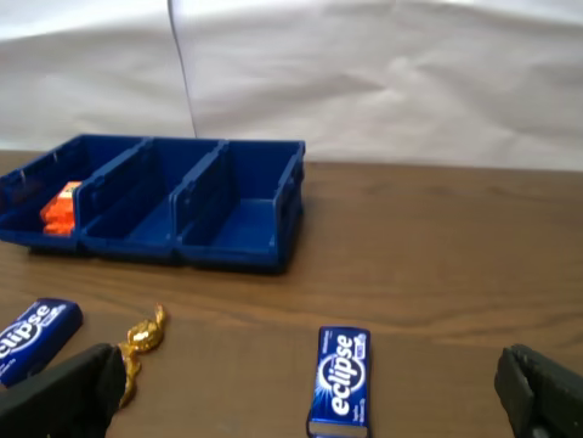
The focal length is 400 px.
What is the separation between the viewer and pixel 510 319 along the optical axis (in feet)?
1.059

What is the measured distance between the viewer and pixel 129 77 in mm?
612

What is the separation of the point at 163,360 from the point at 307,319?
118 millimetres

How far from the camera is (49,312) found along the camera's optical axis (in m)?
0.330

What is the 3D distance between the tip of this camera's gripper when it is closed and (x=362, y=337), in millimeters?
202

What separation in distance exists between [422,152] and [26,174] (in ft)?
1.650

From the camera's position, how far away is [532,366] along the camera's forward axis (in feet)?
0.271

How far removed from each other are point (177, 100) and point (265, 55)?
15.6 cm

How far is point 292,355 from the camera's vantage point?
0.307 metres

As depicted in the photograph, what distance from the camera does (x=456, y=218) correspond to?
46.5cm

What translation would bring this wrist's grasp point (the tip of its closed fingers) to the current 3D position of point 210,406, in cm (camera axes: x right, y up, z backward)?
(-6.1, -9.7, -17.5)

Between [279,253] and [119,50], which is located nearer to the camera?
[279,253]

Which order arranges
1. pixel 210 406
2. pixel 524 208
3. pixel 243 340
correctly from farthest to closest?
pixel 524 208
pixel 243 340
pixel 210 406

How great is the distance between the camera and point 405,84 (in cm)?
53.9

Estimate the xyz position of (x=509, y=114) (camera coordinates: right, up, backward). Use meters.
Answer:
(0.304, 0.145, -0.535)

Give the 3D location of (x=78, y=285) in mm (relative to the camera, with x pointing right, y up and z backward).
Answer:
(-206, -64, -396)

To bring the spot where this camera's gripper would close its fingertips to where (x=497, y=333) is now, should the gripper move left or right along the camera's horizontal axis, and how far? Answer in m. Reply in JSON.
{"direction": "right", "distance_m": 0.161}

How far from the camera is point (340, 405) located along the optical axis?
0.243 m

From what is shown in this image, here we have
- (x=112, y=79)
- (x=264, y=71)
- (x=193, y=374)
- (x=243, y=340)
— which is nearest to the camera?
(x=193, y=374)

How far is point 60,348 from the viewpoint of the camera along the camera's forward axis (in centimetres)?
32.4

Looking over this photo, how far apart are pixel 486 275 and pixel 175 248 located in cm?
29.8

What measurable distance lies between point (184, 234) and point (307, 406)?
195 mm

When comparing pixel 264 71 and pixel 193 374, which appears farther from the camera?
pixel 264 71

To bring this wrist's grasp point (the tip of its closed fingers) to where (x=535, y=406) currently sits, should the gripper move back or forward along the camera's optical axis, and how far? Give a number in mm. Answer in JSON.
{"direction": "back", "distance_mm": 18}

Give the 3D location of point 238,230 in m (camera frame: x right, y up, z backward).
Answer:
(-0.059, -0.013, -0.458)

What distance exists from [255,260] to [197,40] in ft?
1.173
